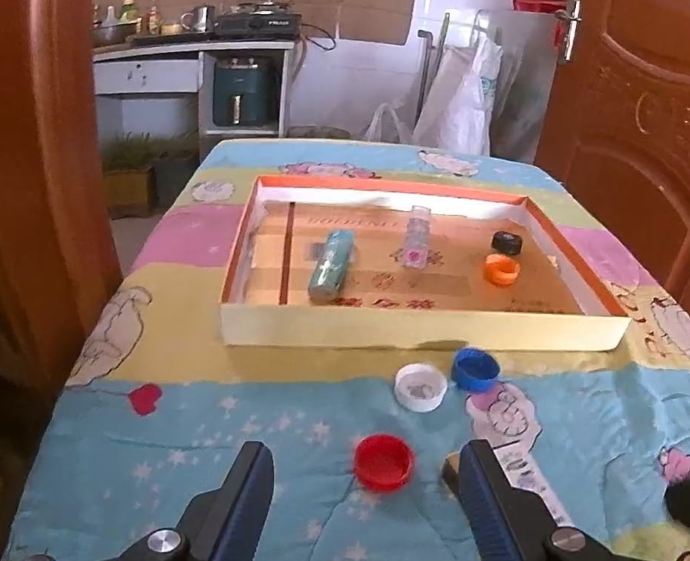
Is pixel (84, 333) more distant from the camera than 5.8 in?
yes

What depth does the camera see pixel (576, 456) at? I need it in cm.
Pixel (576, 456) sits about 23.0 cm away.

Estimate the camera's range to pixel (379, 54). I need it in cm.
It's 199.6 cm away.

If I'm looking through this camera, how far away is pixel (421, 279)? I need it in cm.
About 36.9 cm.

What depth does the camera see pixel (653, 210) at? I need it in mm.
I'd say 722 mm.

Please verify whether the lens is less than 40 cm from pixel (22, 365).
yes

